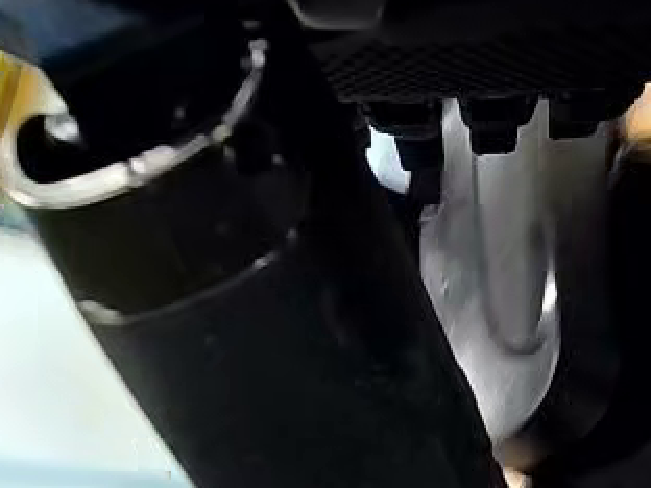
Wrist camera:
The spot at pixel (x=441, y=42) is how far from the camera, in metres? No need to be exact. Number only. 0.06
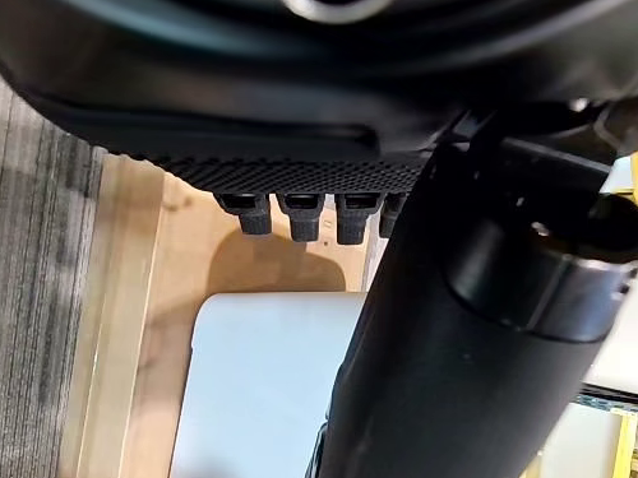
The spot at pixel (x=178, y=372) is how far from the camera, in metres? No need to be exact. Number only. 0.44
